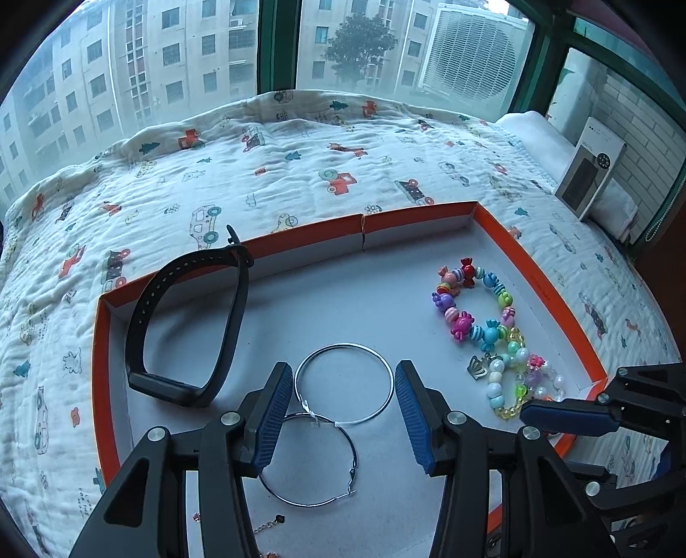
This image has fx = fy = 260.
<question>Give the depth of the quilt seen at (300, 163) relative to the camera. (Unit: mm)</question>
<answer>248 mm</answer>
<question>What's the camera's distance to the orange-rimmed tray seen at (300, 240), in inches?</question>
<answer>6.4 in</answer>
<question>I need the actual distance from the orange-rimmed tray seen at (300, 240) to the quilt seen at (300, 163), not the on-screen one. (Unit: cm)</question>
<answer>13.8 cm</answer>
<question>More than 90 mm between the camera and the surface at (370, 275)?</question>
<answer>yes</answer>
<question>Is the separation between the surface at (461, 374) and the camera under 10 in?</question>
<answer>yes</answer>
